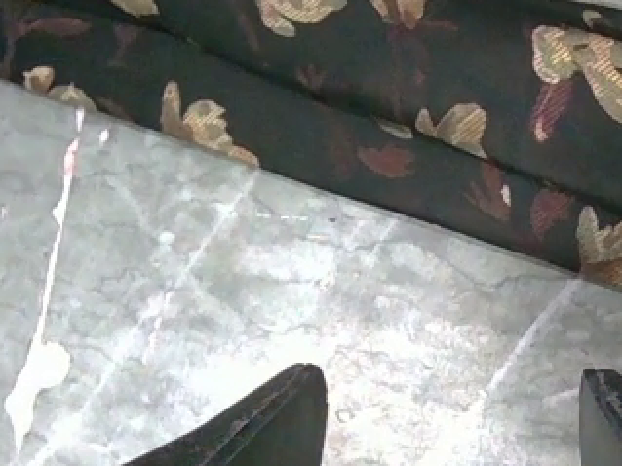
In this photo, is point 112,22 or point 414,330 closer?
point 414,330

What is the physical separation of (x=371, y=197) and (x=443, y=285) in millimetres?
26

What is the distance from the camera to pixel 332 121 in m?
0.197

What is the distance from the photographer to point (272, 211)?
0.213 m

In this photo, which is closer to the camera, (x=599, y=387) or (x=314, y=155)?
(x=599, y=387)

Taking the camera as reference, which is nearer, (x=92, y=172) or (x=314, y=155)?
(x=314, y=155)

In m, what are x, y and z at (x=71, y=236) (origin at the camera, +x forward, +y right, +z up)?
(0.241, -0.061, -0.001)

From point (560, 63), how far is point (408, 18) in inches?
1.33

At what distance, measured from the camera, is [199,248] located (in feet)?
0.730

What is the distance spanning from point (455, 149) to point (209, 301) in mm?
77

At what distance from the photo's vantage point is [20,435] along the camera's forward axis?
0.253 meters

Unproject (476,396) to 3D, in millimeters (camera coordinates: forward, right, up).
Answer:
(190, 38, -38)

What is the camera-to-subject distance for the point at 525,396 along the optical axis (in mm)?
185

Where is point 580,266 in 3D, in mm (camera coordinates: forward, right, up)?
(173, 57, -7)

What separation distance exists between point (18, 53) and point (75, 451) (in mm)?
106

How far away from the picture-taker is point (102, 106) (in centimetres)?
22.7

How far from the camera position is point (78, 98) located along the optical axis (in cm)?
23.0

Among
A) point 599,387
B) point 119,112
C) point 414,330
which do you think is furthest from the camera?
point 119,112

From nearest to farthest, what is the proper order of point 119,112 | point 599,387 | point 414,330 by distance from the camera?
1. point 599,387
2. point 414,330
3. point 119,112

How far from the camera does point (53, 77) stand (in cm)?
23.3

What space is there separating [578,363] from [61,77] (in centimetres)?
14.7

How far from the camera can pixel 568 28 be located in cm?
16.7

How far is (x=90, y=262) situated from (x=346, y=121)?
85mm
